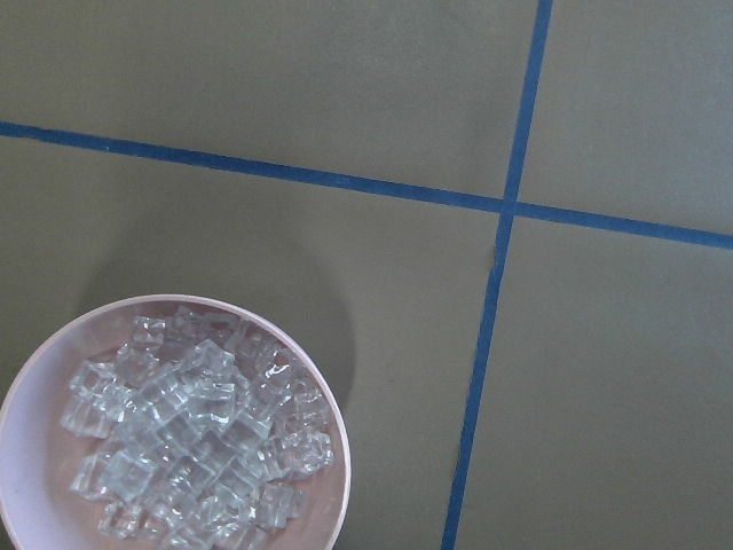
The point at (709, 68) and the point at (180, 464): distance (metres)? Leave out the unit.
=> 0.452
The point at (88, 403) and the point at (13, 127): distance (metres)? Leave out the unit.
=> 0.205
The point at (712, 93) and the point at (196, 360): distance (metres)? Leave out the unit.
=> 0.401
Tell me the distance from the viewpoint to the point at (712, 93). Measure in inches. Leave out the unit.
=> 14.9
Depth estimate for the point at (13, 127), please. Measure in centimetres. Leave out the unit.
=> 37.7
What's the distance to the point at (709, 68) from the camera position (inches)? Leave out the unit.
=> 14.8
